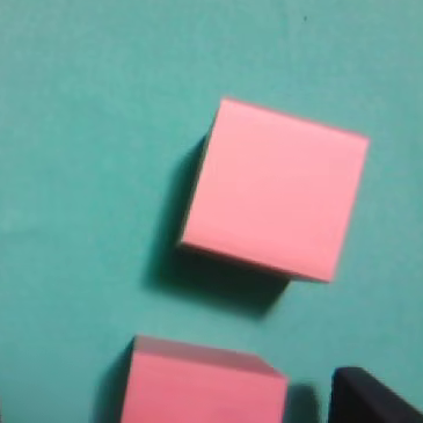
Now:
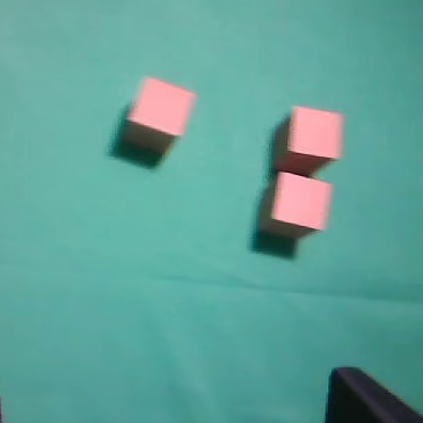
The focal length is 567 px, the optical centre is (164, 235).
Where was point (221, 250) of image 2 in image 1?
out of view
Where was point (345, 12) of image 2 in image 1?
out of view
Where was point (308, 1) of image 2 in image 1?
out of view
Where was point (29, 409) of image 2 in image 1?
out of view
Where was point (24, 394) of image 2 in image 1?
out of view
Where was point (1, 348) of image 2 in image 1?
out of view
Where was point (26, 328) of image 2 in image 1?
out of view
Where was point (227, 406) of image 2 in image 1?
out of view
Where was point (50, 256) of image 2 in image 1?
out of view
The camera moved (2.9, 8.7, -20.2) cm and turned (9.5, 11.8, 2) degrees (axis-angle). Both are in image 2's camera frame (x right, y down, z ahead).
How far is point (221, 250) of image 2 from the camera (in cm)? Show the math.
In image 1: out of view, so can't triangulate
Depth by eye ≈ 34.1 cm
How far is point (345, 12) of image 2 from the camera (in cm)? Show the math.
In image 1: out of view, so can't triangulate
Depth by eye ≈ 40.4 cm
